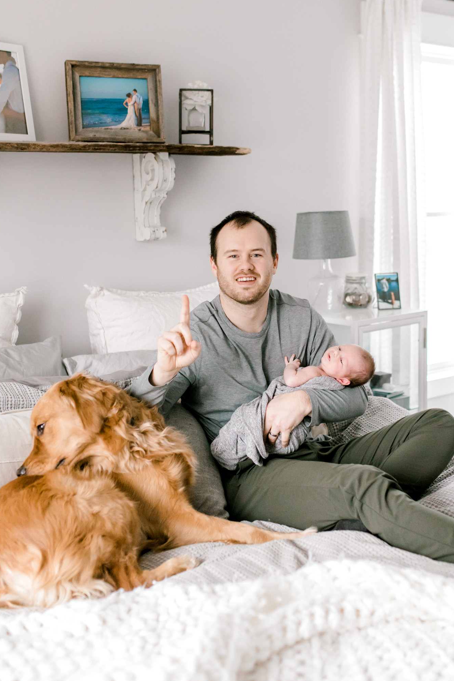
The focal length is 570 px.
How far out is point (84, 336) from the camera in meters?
2.50

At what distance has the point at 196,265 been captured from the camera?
9.16ft

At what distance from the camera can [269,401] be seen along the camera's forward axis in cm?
156

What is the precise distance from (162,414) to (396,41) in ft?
9.33

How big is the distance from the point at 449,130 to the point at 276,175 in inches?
69.0

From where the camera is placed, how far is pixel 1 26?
2.17 meters

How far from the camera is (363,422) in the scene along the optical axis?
1.91 metres

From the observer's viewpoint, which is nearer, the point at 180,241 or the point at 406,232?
the point at 180,241

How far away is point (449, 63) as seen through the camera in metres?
3.86

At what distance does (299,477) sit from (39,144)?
1.51 metres

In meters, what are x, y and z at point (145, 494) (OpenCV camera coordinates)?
(-0.19, 0.35, 1.28)

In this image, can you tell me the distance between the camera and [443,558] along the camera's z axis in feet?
3.73

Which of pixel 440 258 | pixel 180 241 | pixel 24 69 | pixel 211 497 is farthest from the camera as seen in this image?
pixel 440 258

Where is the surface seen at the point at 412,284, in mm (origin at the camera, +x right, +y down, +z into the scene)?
(1132, -344, 3452)

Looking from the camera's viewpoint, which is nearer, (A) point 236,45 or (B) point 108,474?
(B) point 108,474

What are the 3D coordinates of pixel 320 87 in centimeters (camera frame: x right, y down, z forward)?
(52, -141, 315)

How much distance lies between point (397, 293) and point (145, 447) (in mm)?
2306

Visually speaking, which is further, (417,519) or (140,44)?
(140,44)

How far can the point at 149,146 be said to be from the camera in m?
2.29

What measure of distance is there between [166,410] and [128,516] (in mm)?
444

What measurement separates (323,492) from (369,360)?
507 millimetres

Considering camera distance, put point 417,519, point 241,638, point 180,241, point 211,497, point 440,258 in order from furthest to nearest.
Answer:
point 440,258 > point 180,241 > point 211,497 > point 417,519 > point 241,638

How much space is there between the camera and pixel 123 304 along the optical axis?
2249 mm
